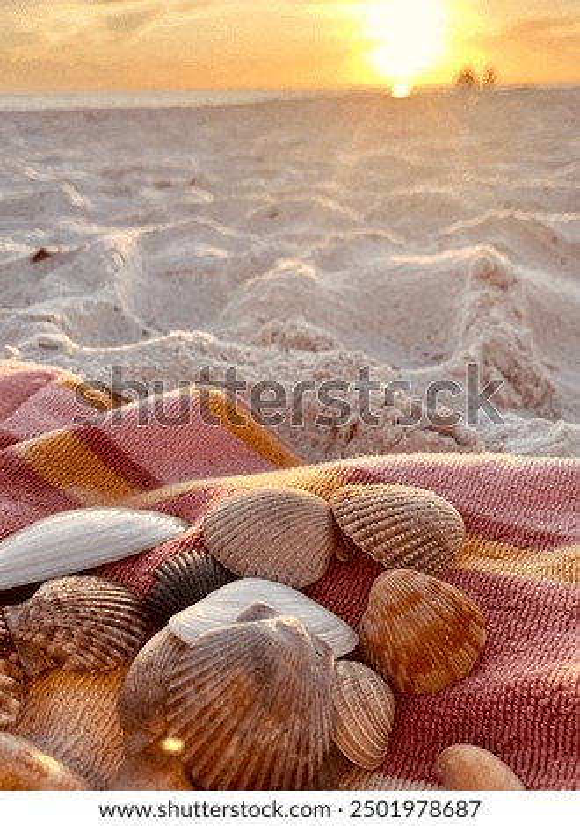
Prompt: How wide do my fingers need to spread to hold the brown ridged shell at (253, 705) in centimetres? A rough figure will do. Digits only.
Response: 6

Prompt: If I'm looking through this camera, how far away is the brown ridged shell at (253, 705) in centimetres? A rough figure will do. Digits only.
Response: 38

